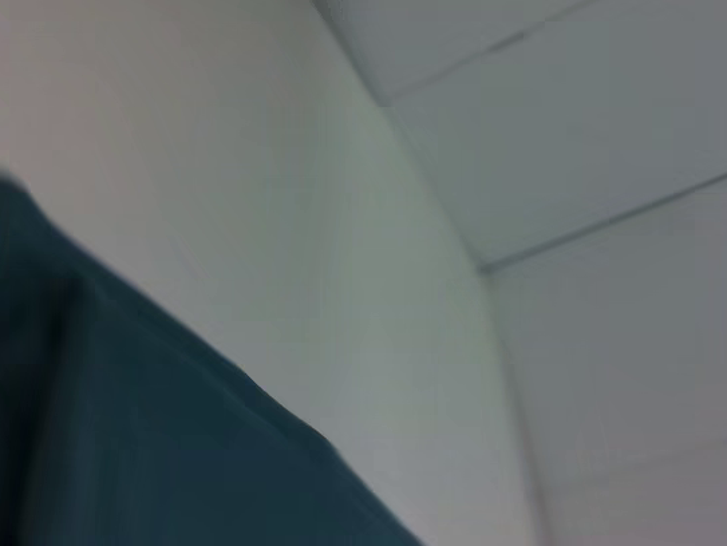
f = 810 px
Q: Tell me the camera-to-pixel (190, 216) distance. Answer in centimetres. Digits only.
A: 45.5
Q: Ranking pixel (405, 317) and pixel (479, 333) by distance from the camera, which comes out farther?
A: pixel (479, 333)
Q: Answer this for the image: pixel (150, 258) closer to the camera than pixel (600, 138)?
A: yes
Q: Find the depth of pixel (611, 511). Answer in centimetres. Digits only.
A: 100.1
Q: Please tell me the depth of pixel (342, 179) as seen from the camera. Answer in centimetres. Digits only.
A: 77.5
